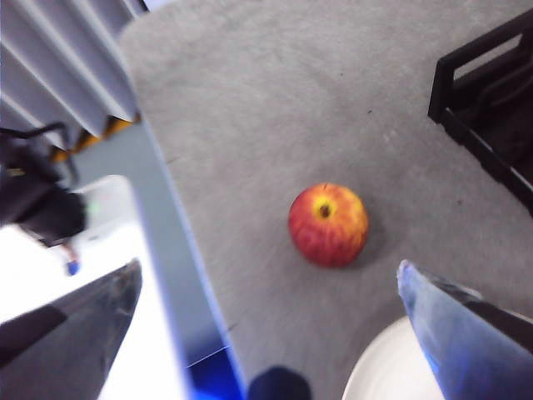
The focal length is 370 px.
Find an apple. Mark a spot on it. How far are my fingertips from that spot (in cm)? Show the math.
Where the fingertips would meet: at (272, 271), depth ≈ 13.4 cm
Apple: at (329, 223), depth ≈ 31.2 cm
Ahead = object depth − fingertip depth = 31.2 − 13.4 = 17.8 cm
Right of the fingertips ≈ 4.7 cm
Down from the fingertips ≈ -0.5 cm
Straight-line distance = √(ahead² + right² + down²) = √(17.8² + 4.7² + (-0.5)²) = 18.4 cm
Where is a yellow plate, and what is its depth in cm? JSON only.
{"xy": [383, 370], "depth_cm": 30.3}
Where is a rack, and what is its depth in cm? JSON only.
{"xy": [491, 125], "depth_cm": 37.7}
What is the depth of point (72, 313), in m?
0.090
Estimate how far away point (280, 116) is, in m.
0.465
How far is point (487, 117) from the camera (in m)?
0.377
